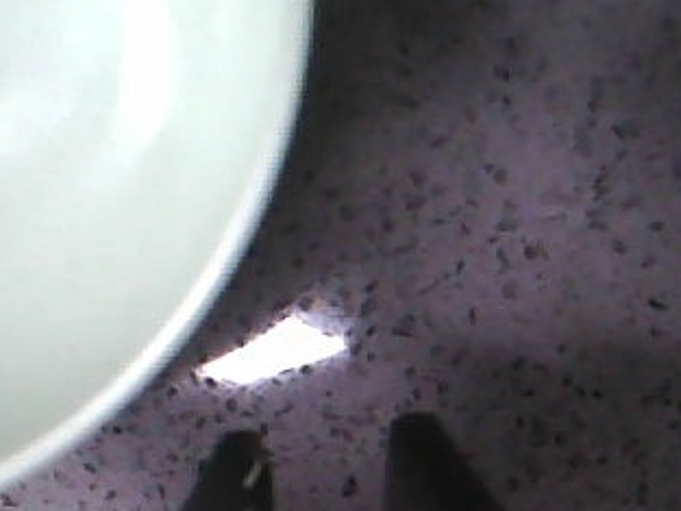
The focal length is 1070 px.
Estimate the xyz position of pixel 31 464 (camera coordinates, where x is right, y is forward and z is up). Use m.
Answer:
(-0.035, 0.123, -0.024)

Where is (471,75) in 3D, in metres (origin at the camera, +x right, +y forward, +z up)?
(0.021, 0.171, 0.029)

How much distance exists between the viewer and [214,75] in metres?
0.159

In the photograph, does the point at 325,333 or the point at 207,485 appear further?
the point at 325,333

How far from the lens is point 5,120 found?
17.6 cm

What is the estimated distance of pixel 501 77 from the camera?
17.1cm

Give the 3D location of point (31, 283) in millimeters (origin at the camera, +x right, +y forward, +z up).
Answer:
(-49, 168, -4)

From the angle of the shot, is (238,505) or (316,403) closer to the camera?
(238,505)

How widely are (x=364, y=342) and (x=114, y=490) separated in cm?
4.9

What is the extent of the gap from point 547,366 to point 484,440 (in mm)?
16

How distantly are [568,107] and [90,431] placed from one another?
91mm

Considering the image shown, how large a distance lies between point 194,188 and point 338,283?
32 mm

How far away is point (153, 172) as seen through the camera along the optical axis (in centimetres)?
16.7

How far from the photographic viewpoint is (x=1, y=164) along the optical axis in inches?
6.92

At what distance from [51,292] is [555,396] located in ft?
0.264

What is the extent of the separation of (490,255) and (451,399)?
0.024 metres

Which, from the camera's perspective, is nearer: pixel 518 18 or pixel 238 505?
pixel 238 505

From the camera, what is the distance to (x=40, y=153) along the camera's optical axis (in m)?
0.175

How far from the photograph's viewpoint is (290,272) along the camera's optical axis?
0.175m

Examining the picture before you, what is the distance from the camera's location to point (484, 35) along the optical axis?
0.171 meters

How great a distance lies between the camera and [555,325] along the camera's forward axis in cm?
17.1
